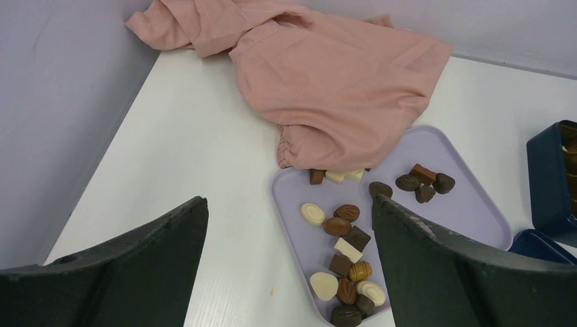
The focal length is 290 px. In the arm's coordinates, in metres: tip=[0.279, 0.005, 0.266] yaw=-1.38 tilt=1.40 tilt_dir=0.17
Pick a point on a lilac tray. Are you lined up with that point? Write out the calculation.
Lilac tray: at (470, 218)
Where the gripper would land if lowered vertically: (277, 278)
Gap right in the image ~ 0.282 m
Gap up in the image ~ 0.082 m
Image right, in the arm's axes = (cos(yaw), sin(yaw)) = (cos(-1.38), sin(-1.38)) = (0.190, -0.982)
Image up, in the arm's axes = (-sin(yaw), cos(yaw)) = (0.982, 0.190)
Move = gap right * image right + gap up * image up = 0.282 * (0.190, -0.982) + 0.082 * (0.982, 0.190) = (0.134, -0.261) m
Target = tip + move = (0.279, 0.005) + (0.134, -0.261) = (0.413, -0.256) m
Length of the move = sqrt(0.134**2 + (-0.261)**2) = 0.293 m
Lined up (within 0.02 m)? 0.293 >= 0.02, so no
